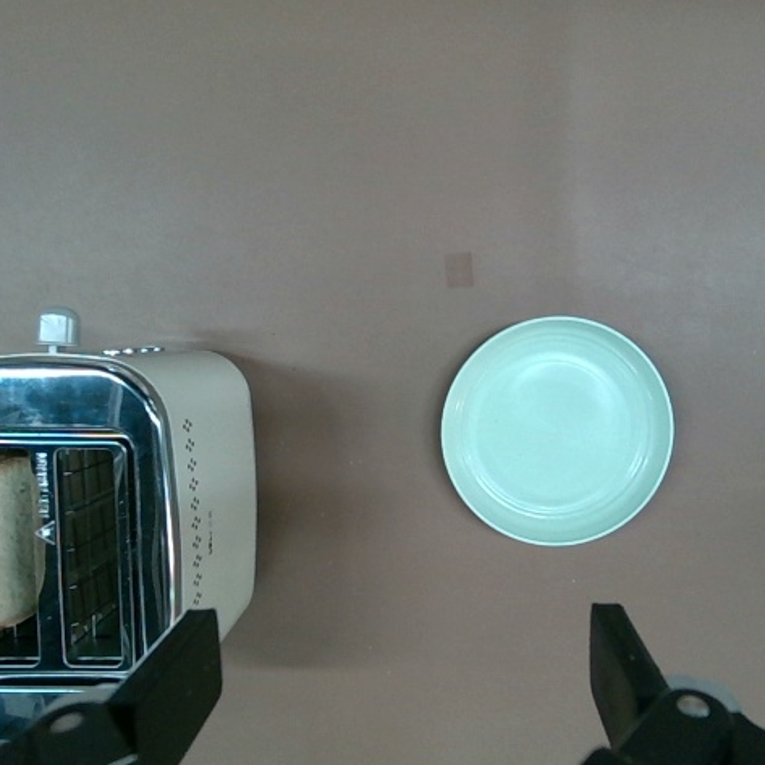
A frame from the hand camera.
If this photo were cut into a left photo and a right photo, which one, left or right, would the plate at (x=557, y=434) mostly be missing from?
left
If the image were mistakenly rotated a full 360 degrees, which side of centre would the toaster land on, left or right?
left
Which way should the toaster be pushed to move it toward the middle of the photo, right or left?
right
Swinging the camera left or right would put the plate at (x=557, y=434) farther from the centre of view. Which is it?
left
